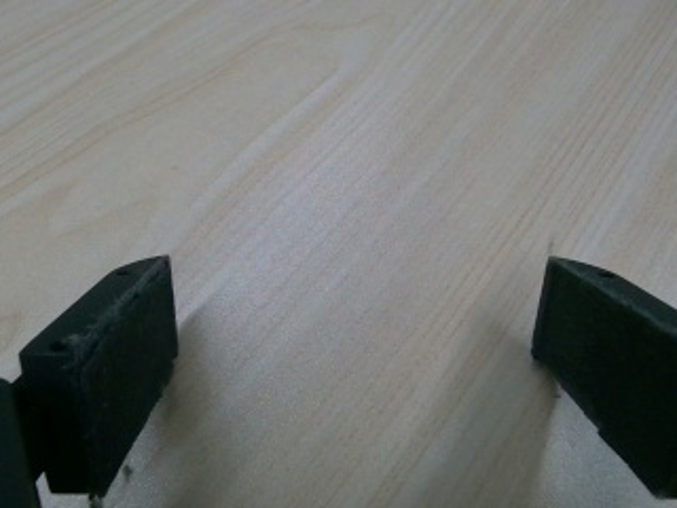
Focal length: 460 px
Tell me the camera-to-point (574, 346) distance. approximately 3.2 inches
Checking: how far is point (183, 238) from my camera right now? approximately 4.5 inches
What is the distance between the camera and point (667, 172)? approximately 5.1 inches
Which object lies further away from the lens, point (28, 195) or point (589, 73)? point (589, 73)
